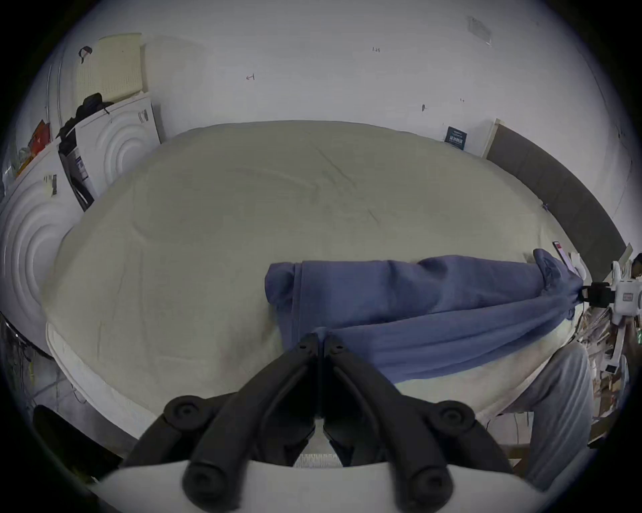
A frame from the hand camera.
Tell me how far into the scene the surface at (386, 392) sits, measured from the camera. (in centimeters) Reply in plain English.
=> Along the camera's viewing axis, the surface at (386, 392) is 5.6cm out.
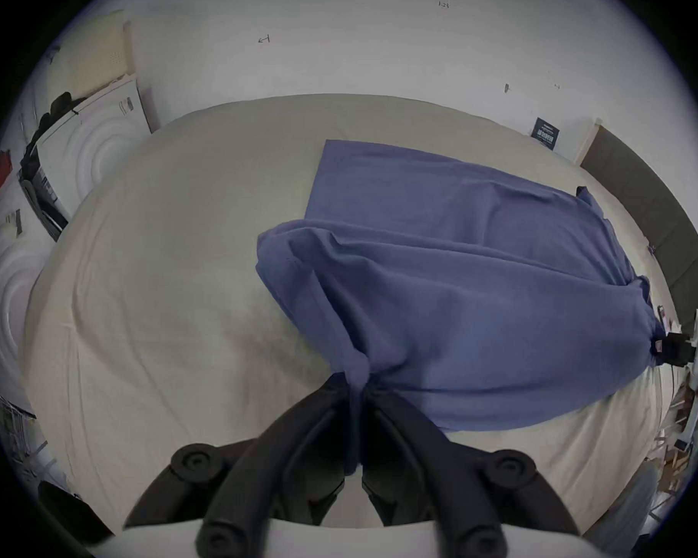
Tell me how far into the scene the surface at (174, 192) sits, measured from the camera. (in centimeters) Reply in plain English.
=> Along the camera's viewing axis, the surface at (174, 192) is 22.8cm out.
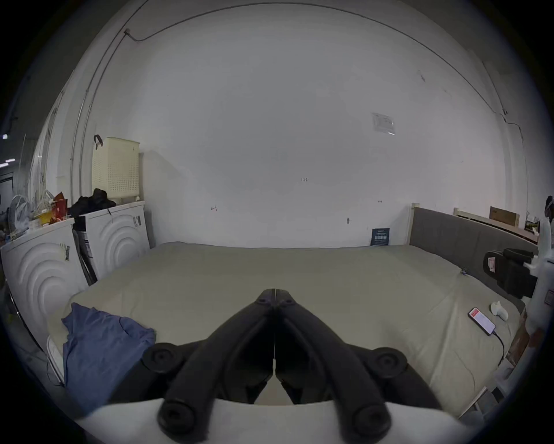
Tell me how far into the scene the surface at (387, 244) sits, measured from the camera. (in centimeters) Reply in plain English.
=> Along the camera's viewing axis, the surface at (387, 244) is 115.6cm out.
